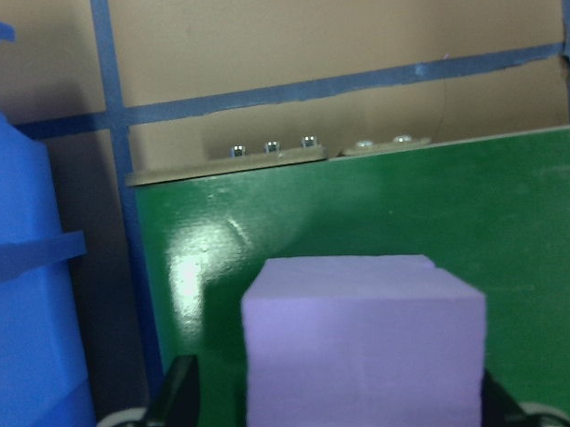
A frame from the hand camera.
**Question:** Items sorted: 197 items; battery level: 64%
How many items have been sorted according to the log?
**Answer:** 197 items

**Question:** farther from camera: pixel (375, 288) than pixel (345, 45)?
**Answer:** nope

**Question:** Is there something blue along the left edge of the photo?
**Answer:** Yes, a blue object is visible along the left edge.

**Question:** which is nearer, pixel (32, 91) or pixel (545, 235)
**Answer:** pixel (545, 235)

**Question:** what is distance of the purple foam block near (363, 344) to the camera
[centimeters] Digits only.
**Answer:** 12

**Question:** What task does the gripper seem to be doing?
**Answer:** It seems to be picking up or placing a light purple block over a green surface.

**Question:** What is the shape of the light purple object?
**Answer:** It is a boxy block with flat faces.

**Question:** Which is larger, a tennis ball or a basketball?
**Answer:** A basketball

